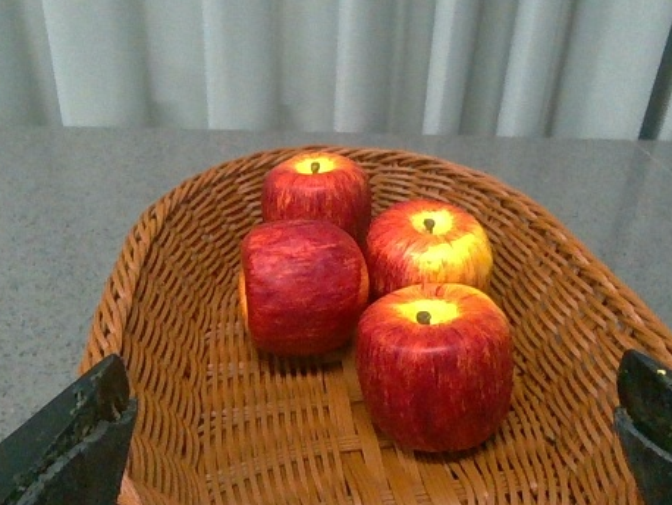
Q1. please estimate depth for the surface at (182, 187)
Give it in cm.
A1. about 35.9 centimeters

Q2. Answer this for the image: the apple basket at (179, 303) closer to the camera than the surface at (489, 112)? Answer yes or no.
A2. yes

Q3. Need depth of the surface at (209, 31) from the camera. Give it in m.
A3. about 0.583 meters

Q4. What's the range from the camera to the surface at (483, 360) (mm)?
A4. about 235 millimeters

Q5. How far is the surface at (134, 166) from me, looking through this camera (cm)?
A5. about 54.9 centimeters

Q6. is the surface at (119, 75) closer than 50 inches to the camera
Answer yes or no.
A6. yes

